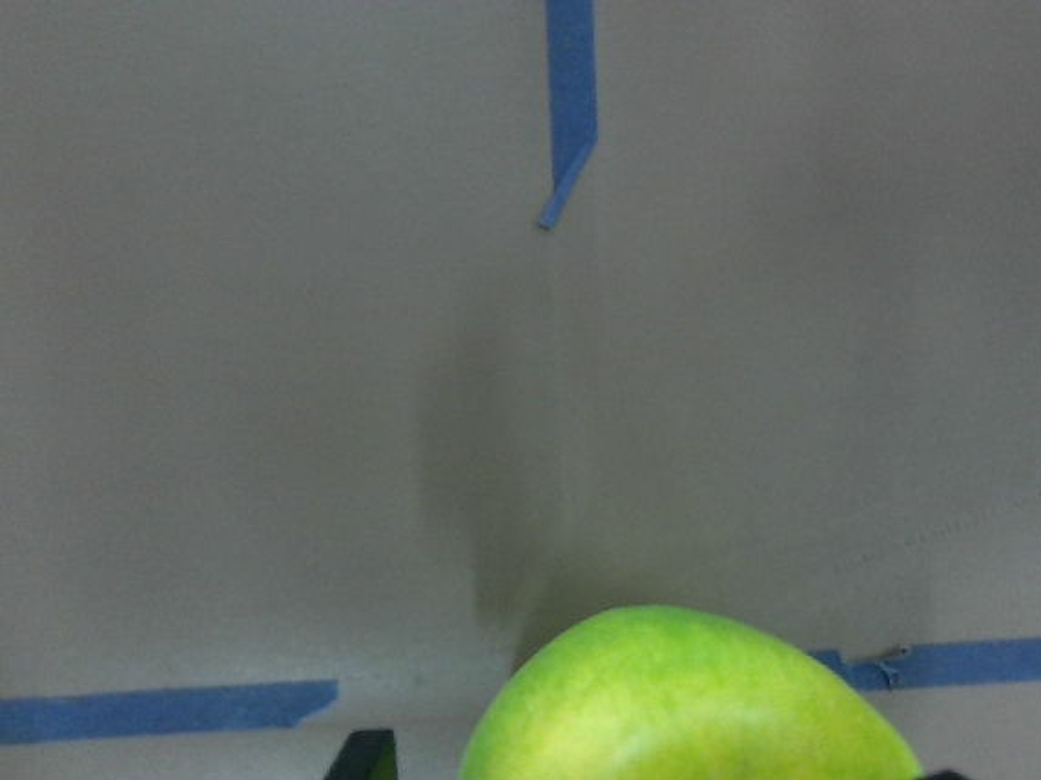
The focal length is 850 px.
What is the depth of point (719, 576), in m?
0.185
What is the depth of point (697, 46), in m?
0.178
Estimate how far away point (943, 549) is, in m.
0.187
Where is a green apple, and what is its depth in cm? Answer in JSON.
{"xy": [666, 738], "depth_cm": 13.4}
